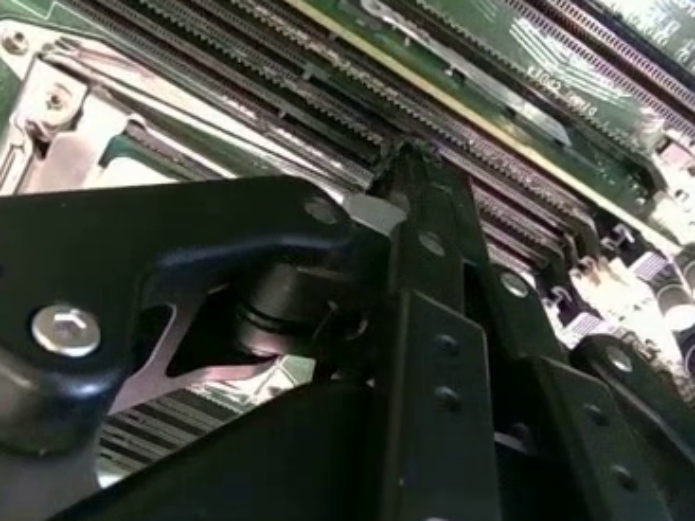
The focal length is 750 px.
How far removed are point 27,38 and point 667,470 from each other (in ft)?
0.469

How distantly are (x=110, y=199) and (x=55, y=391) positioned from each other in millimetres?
31

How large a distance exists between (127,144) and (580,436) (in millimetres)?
115

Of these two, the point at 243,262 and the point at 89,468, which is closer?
the point at 89,468

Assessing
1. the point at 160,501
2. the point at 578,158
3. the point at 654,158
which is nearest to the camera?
the point at 160,501

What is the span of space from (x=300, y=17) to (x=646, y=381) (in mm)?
92

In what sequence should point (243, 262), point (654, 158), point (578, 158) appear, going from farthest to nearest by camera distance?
point (654, 158) > point (578, 158) > point (243, 262)

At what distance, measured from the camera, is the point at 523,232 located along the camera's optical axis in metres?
0.177

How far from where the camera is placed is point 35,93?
0.157 m

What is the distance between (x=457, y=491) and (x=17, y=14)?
0.133 m

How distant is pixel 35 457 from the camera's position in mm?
74

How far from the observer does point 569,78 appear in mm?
154

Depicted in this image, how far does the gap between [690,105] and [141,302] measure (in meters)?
0.115

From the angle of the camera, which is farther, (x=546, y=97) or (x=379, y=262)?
(x=546, y=97)

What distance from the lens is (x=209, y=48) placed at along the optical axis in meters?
0.153

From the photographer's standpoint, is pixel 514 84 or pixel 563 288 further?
pixel 563 288

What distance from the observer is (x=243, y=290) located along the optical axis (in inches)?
4.32

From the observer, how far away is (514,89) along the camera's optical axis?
14.5 centimetres

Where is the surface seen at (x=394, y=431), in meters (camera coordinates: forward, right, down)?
(0.077, 0.005, 0.017)

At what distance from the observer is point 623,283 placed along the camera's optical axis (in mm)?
162

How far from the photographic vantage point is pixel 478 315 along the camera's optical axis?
0.392 ft

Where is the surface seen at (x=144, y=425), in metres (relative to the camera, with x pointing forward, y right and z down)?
(0.220, -0.058, 0.048)

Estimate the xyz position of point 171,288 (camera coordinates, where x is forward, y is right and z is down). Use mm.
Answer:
(95, -22, 4)
